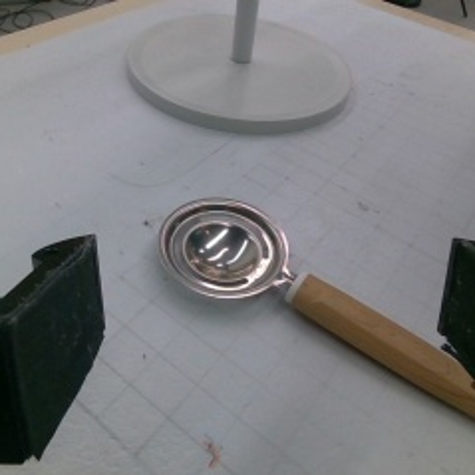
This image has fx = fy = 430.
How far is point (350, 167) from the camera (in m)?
0.325
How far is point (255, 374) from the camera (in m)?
0.206
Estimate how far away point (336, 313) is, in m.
0.212
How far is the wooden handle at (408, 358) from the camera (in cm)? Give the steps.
Physical span ≈ 1.9 cm
Edge pixels: (400, 373), (421, 339)
Span in pixels = sqrt((421 - 400)^2 + (373 - 339)^2) = 40 px
Depth = focal length * physical span / span in pixels = 430 * 1.9 / 40 = 20.4 cm
